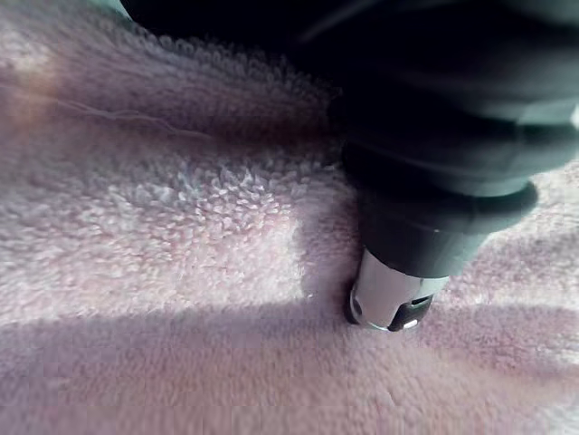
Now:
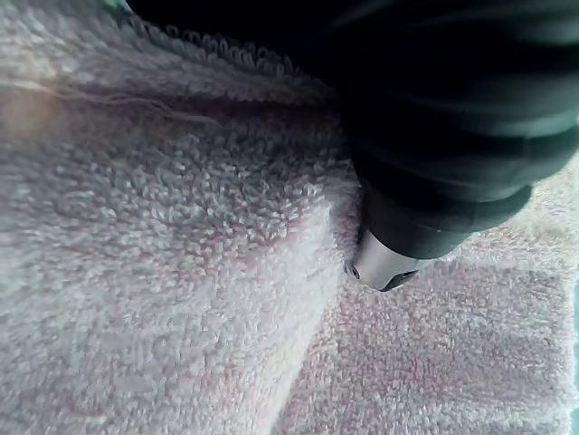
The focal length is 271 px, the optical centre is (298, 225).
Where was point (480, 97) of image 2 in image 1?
on the gripper
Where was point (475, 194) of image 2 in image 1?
on the gripper
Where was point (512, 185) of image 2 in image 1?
on the gripper
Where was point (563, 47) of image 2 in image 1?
on the gripper
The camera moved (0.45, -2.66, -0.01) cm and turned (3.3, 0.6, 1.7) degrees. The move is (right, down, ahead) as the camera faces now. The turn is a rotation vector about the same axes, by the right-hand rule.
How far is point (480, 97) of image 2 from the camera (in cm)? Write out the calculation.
In image 1: it moves with the camera, so can't triangulate
Depth by eye ≈ 5.0 cm
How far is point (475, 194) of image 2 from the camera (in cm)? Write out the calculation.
In image 1: it moves with the camera, so can't triangulate
Depth by eye ≈ 6.8 cm
